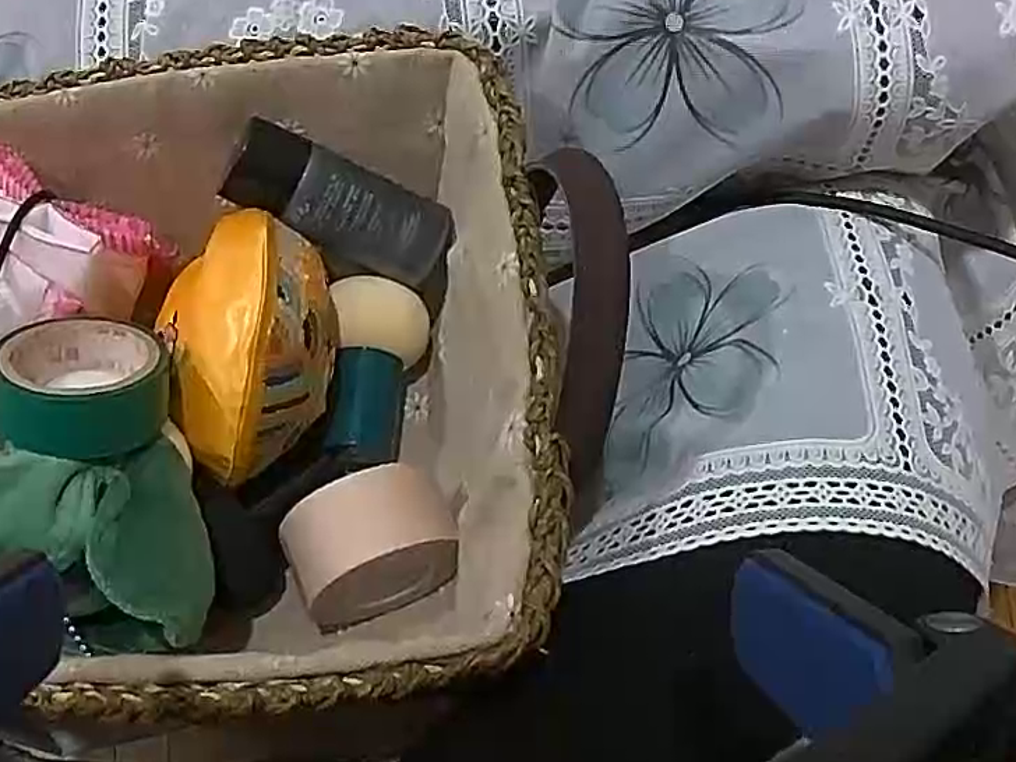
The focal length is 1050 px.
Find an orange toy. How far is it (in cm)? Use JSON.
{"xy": [247, 345], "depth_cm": 27.4}
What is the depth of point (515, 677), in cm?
22.1
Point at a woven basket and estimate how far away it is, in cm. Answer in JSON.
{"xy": [528, 282], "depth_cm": 25.7}
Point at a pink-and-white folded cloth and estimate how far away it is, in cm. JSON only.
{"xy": [4, 244], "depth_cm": 29.6}
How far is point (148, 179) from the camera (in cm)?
33.6
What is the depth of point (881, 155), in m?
0.308
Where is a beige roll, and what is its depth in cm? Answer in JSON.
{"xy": [373, 538], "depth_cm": 27.2}
